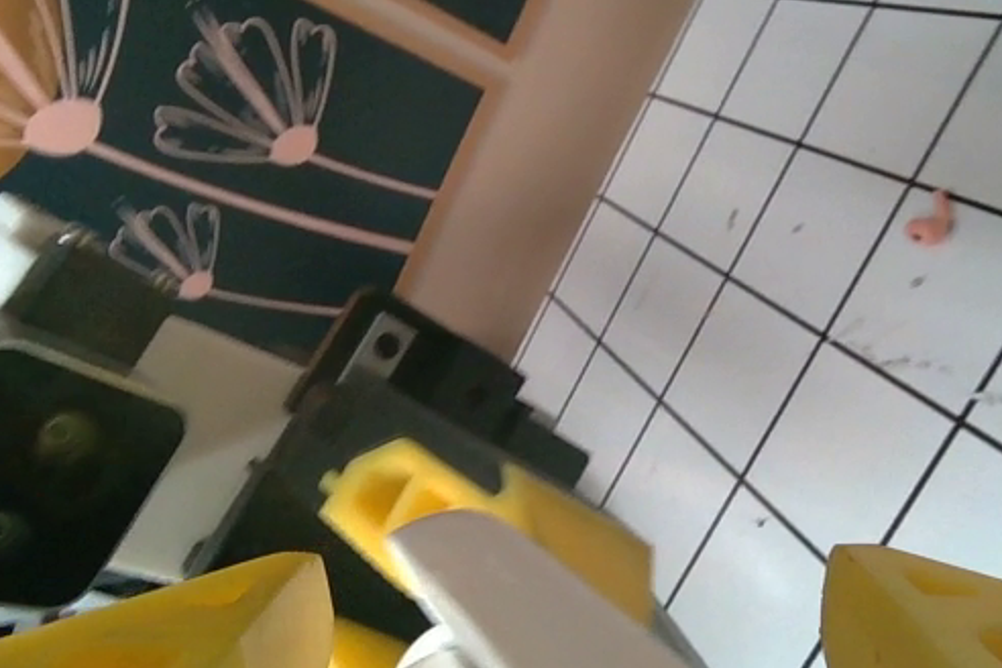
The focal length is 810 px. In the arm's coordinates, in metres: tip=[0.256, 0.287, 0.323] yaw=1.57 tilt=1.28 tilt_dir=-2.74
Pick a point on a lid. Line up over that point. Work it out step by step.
Lid: pixel (538, 630)
Going straight down, the gripper lands at: (575, 590)
Error right in the picture ≈ -0.001 m
Error up in the picture ≈ -0.005 m
Picture right, in the arm's axes = (cos(yaw), sin(yaw)) = (cos(1.57), sin(1.57)) = (0.001, 1.000)
Picture up, in the arm's axes = (-sin(yaw), cos(yaw)) = (-1.000, 0.001)
Move = error right · picture right + error up · picture up = -0.001 · (0.001, 1.000) + (-0.005) · (-1.000, 0.001) = (0.005, -0.001) m
Goal = tip + move = (0.256, 0.287) + (0.005, -0.001) = (0.261, 0.286) m
Length of the move = √(0.005² + (-0.001)²) = 0.005 m
Lined up already (within 0.02 m)? 0.005 < 0.02, so yes
